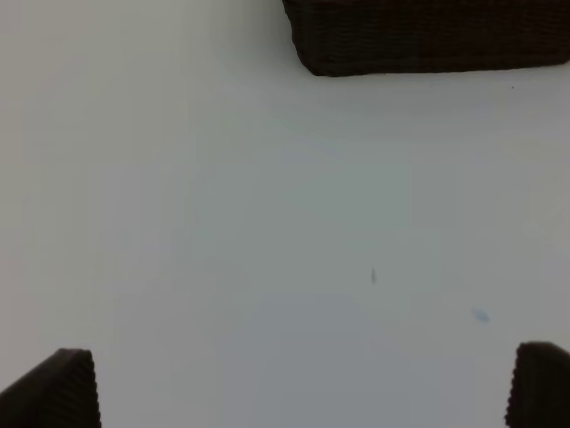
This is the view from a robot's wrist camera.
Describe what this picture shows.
A mostly empty white surface with a couple of small marks is seen from above, with part of a dark woven basket at the top edge and dark gripper fingertips in the bottom corners.
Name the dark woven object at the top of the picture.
A basket
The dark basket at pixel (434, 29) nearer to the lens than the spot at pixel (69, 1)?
Yes.
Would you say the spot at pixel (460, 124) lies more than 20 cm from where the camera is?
Yes.
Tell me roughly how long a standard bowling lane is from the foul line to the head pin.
About 18 metres (60 feet)
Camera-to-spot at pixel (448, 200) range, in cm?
45.3 cm.
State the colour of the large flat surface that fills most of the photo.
The surface is white, with a slightly greyish look.
